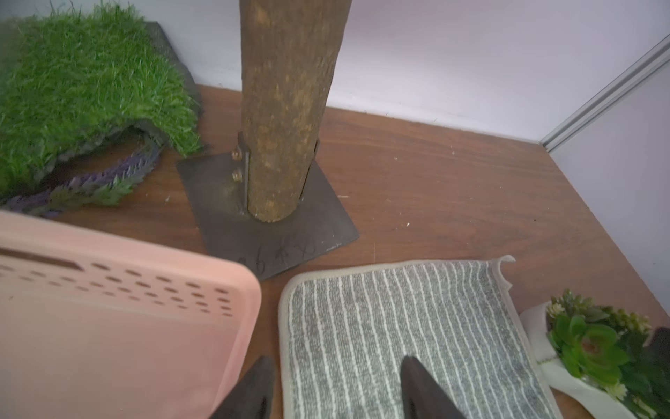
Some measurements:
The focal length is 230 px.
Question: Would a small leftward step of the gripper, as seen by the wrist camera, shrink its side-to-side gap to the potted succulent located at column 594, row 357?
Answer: No

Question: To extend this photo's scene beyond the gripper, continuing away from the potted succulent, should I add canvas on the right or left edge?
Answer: Left

